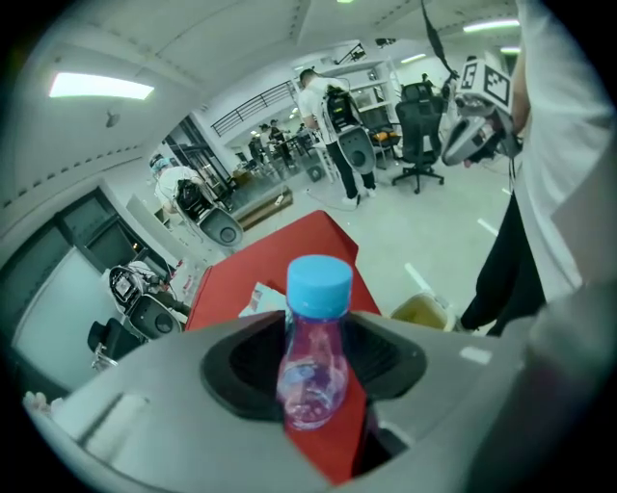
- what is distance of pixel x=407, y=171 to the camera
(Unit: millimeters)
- 1574 millimeters.
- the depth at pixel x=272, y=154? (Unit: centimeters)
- 389.1 centimeters.
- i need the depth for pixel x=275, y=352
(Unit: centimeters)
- 9.6 centimeters.
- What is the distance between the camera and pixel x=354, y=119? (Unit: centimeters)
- 110.5 centimeters.
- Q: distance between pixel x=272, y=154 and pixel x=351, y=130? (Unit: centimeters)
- 351.3 centimeters.
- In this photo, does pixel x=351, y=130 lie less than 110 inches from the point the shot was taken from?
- Yes.
